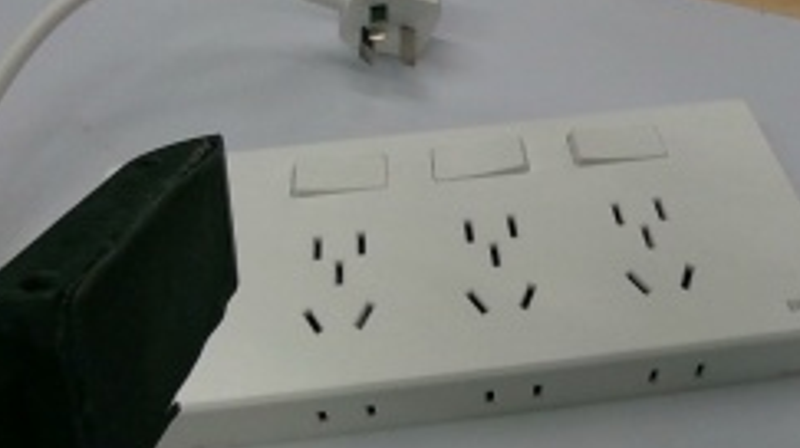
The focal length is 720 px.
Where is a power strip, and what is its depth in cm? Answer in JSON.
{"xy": [554, 261], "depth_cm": 20.0}
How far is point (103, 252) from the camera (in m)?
0.07
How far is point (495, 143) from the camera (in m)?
0.23
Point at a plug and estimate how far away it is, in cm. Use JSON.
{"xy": [390, 4], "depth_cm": 27.8}
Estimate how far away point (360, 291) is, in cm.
19.6
